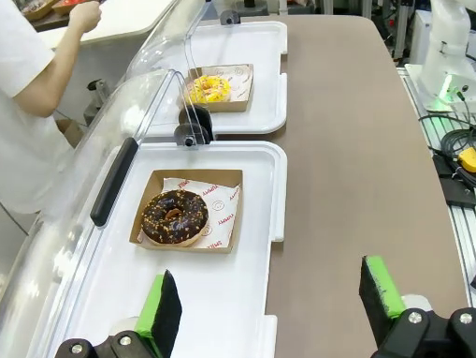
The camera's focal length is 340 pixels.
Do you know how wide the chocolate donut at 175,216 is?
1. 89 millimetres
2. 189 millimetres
1. 89 millimetres
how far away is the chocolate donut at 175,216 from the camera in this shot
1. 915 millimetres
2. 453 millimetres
2. 453 millimetres
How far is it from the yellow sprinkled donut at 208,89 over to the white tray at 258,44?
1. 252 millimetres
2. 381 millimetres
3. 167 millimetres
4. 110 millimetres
1. 252 millimetres
